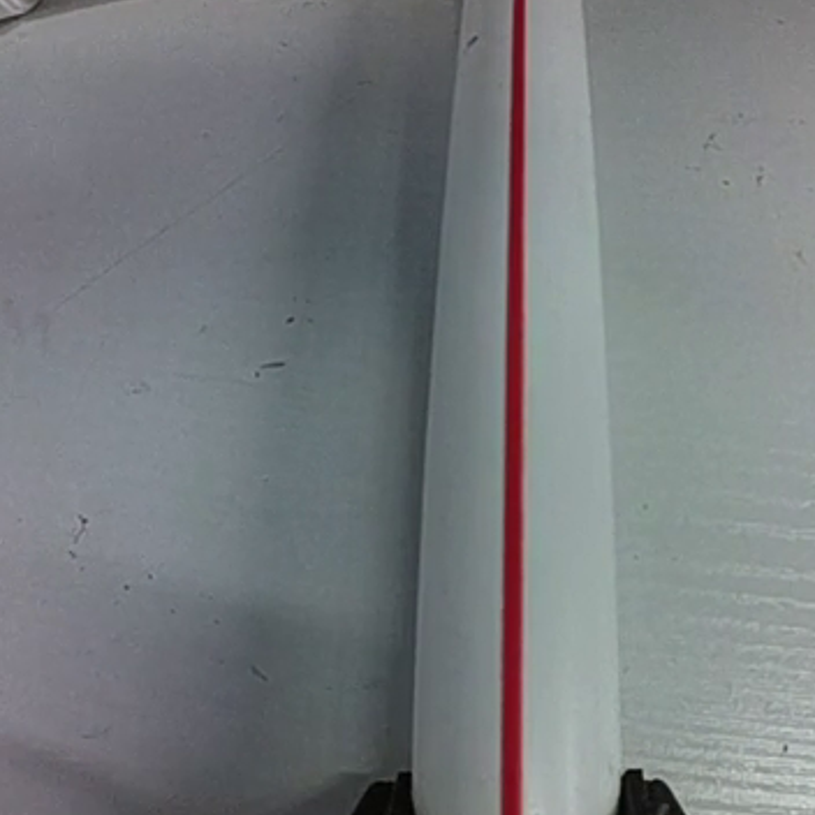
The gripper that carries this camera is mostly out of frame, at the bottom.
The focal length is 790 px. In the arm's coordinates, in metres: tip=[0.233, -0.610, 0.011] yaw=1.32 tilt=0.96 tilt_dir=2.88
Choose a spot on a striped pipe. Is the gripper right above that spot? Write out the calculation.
Striped pipe: at (510, 448)
Going straight down, the gripper lands at: (529, 808)
Offset right in the picture ≈ -0.002 m
Offset up in the picture ≈ 0.043 m
Picture right, in the arm's axes = (cos(yaw), sin(yaw)) = (cos(1.32), sin(1.32)) = (0.248, 0.969)
Picture up, in the arm's axes = (-sin(yaw), cos(yaw)) = (-0.969, 0.248)
Move = offset right × picture right + offset up × picture up = -0.002 × (0.248, 0.969) + 0.043 × (-0.969, 0.248) = (-0.042, 0.009) m
Target = tip + move = (0.233, -0.610) + (-0.042, 0.009) = (0.191, -0.601) m
Distance to move = √((-0.042)² + 0.009²) = 0.043 m
Lined up (within 0.02 m)? 0.043 ≥ 0.02, so no
